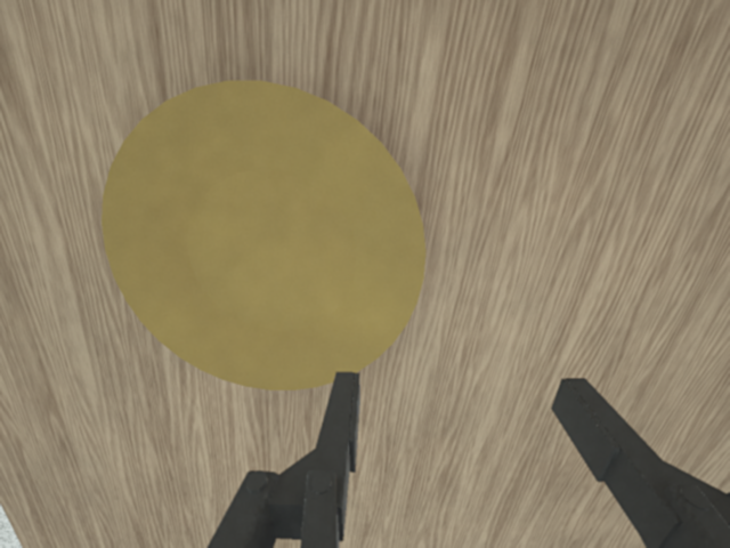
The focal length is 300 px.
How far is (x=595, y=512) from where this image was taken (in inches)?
9.82

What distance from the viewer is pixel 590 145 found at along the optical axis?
0.150m

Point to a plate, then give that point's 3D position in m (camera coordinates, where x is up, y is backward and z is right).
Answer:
[264,235], at (0.021, -0.164, -0.054)

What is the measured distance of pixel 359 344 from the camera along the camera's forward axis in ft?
0.584

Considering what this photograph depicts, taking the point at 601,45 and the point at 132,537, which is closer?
the point at 601,45

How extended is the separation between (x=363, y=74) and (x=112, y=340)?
0.216 meters

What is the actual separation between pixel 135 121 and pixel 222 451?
0.730ft

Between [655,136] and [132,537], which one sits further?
[132,537]

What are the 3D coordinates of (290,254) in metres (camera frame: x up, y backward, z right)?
(0.011, -0.167, -0.041)

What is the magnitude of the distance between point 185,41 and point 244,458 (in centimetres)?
26.2

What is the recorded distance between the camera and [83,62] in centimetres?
13.9

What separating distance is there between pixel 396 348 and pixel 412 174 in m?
0.106

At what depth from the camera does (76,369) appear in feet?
0.663

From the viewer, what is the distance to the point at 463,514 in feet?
0.827

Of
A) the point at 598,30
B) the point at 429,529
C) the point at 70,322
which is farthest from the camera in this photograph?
the point at 429,529

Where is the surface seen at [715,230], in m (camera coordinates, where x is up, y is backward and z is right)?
(0.024, -0.165, 0.190)

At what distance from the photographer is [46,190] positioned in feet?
0.525

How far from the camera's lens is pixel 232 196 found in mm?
157
